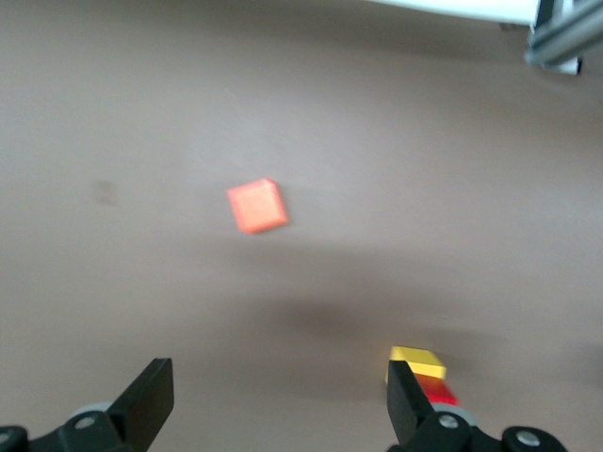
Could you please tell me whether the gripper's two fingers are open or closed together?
Open, spread apart

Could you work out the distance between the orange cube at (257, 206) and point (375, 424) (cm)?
33.4

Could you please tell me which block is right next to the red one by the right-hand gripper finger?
The yellow block is right next to the red one.

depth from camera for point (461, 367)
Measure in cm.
48.3

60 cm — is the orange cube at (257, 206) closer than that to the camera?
yep

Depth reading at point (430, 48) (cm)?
43.7

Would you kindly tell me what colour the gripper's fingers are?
The gripper's fingers are black.

